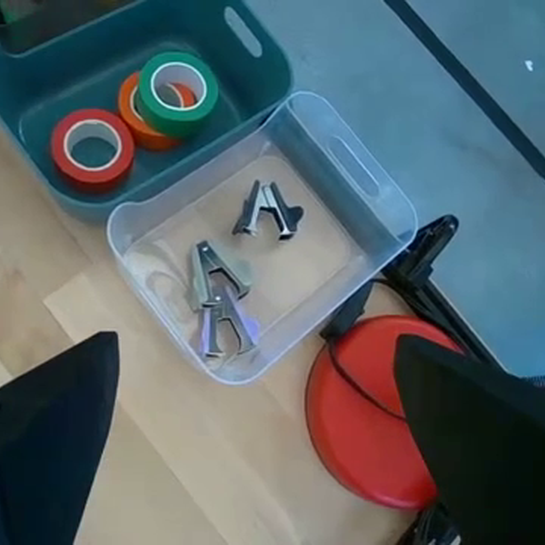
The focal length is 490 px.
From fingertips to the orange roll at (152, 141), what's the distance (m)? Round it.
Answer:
My estimate: 0.32 m.
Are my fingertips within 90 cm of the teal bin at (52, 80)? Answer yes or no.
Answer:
yes
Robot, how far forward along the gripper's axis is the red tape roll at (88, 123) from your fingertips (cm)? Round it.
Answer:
That'd be 30 cm.
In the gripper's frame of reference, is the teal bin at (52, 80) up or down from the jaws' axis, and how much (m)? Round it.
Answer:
The gripper's vertical error to the teal bin at (52, 80), expressed in its own frame, is 0.06 m up.
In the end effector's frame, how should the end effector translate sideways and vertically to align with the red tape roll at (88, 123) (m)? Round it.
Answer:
Go 0.11 m to the left and 0.03 m up.
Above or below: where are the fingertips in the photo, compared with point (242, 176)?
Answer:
The fingertips appear below point (242, 176) in the photo.
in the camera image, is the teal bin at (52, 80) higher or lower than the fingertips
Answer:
The teal bin at (52, 80) is higher in the camera image.
